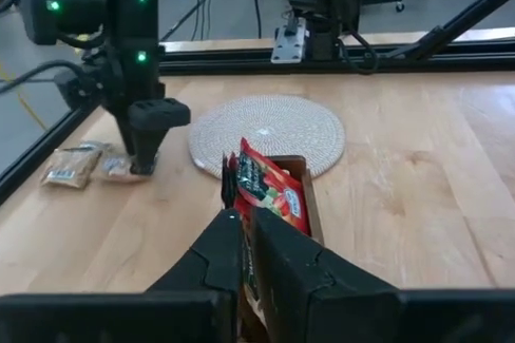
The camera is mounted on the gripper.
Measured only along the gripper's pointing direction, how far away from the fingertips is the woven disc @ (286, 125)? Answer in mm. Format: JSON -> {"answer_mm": 340}
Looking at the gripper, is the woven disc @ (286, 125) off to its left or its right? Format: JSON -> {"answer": "right"}
